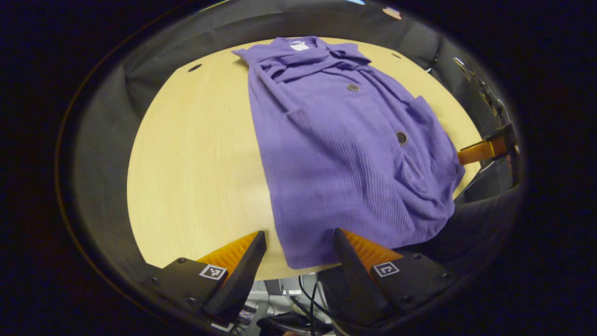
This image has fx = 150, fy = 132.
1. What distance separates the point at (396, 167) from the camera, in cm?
Roughly 17.9 cm.
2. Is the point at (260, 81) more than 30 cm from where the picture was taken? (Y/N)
N
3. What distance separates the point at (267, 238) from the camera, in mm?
It's 161 mm away.
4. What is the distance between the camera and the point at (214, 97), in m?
The depth is 0.234 m.
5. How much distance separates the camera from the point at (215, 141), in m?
The point at (215, 141) sits about 0.199 m away.
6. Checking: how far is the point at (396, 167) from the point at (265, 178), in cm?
18.1 cm or so.
